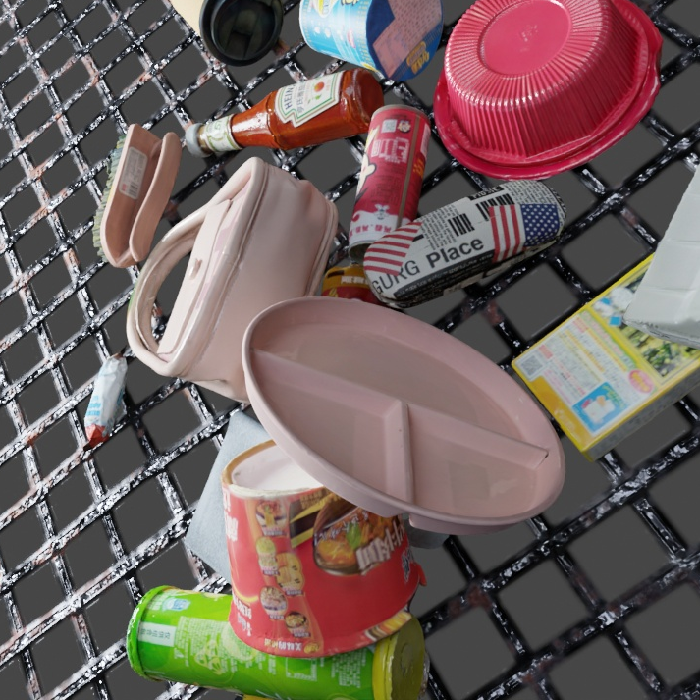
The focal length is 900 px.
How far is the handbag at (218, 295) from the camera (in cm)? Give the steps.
Edge pixels: (291, 174), (164, 376)
Physical size ≈ 21.1 cm
Apparent size = √((291 - 164)² + (376 - 174)²) = 239 px
Depth = focal length · physical size / apparent size = 900 · 21.1 / 239 = 79.5 cm
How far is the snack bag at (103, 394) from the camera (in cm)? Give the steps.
Edge pixels: (120, 352), (94, 446)
Physical size ≈ 9.1 cm
Apparent size = √((120 - 94)² + (446 - 352)²) = 98 px
Depth = focal length · physical size / apparent size = 900 · 9.1 / 98 = 83.6 cm
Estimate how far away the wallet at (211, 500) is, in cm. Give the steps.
Edge pixels: (248, 414), (205, 564)
Physical size ≈ 12.3 cm
Apparent size = √((248 - 205)² + (564 - 414)²) = 156 px
Depth = focal length · physical size / apparent size = 900 · 12.3 / 156 = 71.0 cm
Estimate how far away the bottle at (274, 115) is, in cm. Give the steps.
Edge pixels: (185, 144), (383, 94)
Physical size ≈ 19.4 cm
Apparent size = √((383 - 185)² + (144 - 94)²) = 204 px
Depth = focal length · physical size / apparent size = 900 · 19.4 / 204 = 85.6 cm
